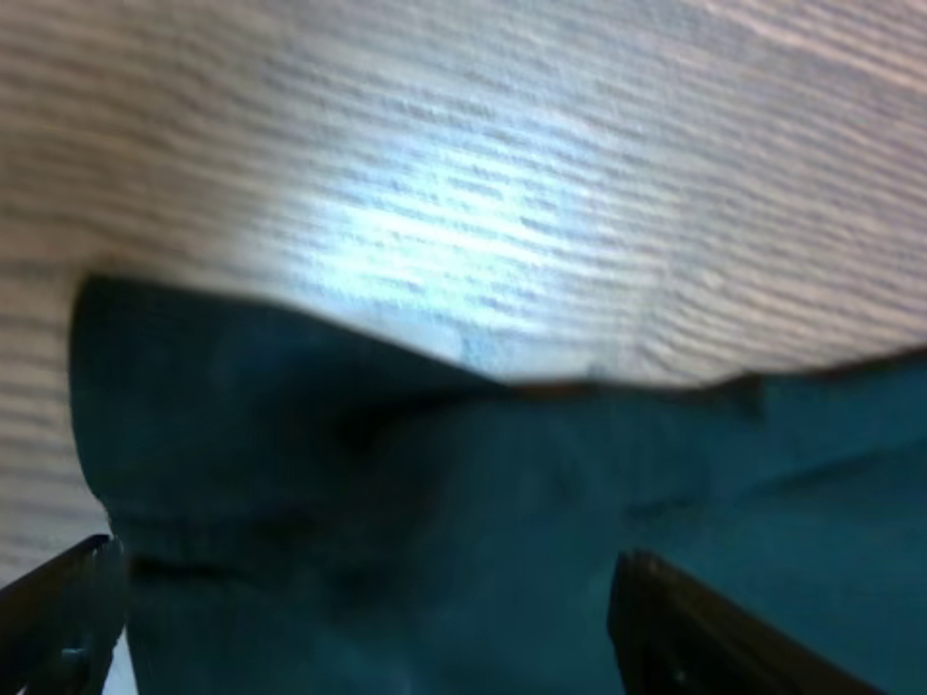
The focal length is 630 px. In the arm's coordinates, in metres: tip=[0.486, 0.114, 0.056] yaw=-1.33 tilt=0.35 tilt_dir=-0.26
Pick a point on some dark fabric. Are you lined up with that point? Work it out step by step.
Dark fabric: at (377, 512)
Where the gripper would land: (326, 448)
Error right in the image ≈ 0.013 m
Error up in the image ≈ -0.018 m
Image right, in the arm's axes = (cos(yaw), sin(yaw)) = (cos(-1.33), sin(-1.33)) = (0.238, -0.971)
Image up, in the arm's axes = (-sin(yaw), cos(yaw)) = (0.971, 0.238)
Move = error right × image right + error up × image up = 0.013 × (0.238, -0.971) + (-0.018) × (0.971, 0.238) = (-0.014, -0.017) m
Target = tip + move = (0.486, 0.114) + (-0.014, -0.017) = (0.472, 0.097) m
Distance to move = √((-0.014)² + (-0.017)²) = 0.022 m
Lined up (within 0.02 m)? 0.022 ≥ 0.02, so no
